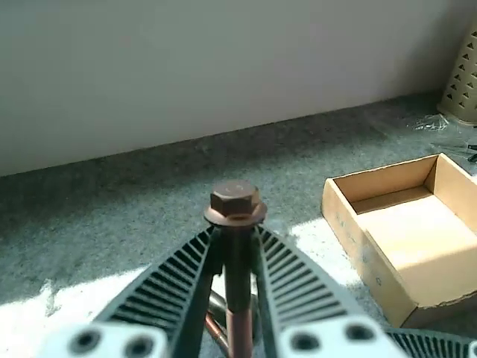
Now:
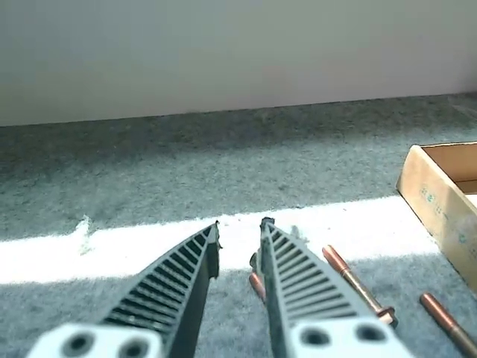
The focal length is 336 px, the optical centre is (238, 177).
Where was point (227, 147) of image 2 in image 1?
[173, 184]
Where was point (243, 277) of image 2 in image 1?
hidden
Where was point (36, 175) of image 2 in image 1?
out of view
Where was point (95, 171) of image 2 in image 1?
[51, 227]
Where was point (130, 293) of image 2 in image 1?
on the gripper
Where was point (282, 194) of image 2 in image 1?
hidden
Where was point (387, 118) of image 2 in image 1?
[315, 137]
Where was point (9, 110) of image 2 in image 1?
out of view
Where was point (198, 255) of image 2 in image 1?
on the gripper
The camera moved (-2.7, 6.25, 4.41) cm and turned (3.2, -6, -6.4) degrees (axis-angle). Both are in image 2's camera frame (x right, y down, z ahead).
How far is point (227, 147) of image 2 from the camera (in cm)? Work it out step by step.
In image 1: (173, 184)
Lens distortion: small
With the camera's turn undone = (173, 184) rotated by (-3.2, 6, 6.4) degrees = (207, 197)
Shift in y = 197 − 147 = 50 px
Pixels from centre = 197 − 177 = 20 px
Depth = (focal length × move down − pixels from centre × move ahead) / shift = (336 × 6.25 − 20 × 4.41) / 50 = (2100 − 88.2) / 50 = 2011.8 / 50 = 40.2 cm
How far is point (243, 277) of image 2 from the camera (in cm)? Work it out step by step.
In image 1: hidden, so can't triangulate
Depth by eye ≈ 25.4 cm
